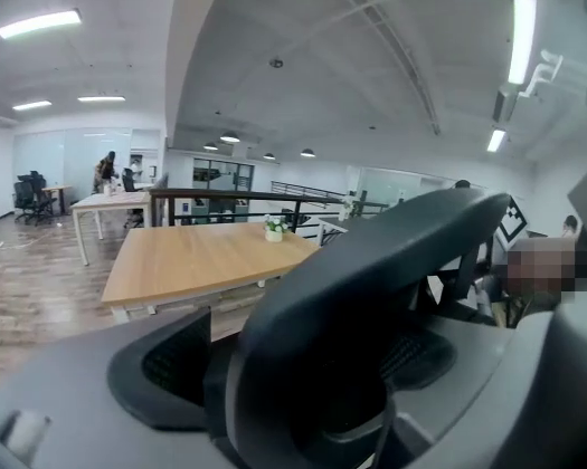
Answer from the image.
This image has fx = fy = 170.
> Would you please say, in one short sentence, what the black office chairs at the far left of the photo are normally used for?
They are normally used for sitting on while working at a desk.
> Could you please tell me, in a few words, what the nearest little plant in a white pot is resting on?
On the wooden table.
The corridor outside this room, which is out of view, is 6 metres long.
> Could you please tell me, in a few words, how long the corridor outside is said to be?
6 metres long.
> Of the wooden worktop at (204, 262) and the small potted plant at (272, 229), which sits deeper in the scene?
small potted plant
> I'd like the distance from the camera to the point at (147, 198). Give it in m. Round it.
1.8
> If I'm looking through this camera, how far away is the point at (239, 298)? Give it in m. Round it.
1.7
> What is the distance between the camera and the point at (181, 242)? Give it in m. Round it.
0.9
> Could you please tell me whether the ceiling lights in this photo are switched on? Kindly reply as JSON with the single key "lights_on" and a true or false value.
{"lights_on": true}
